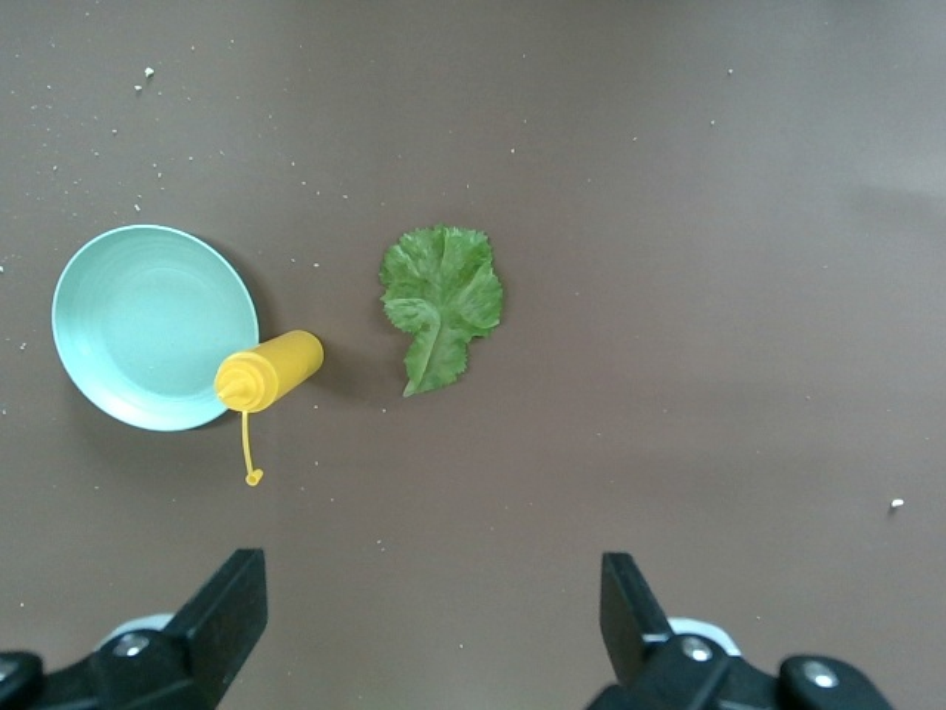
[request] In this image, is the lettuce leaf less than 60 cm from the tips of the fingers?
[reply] yes
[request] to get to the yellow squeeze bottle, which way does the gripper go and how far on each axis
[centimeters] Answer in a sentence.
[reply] 14.8 cm left, 1.6 cm up and 26.1 cm forward to get there.
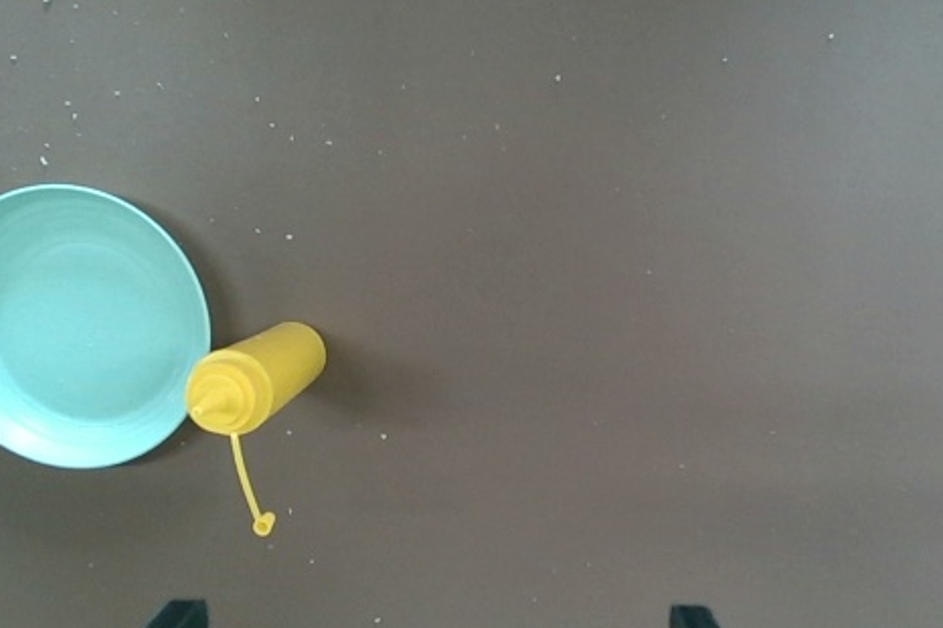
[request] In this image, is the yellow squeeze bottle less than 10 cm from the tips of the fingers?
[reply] no
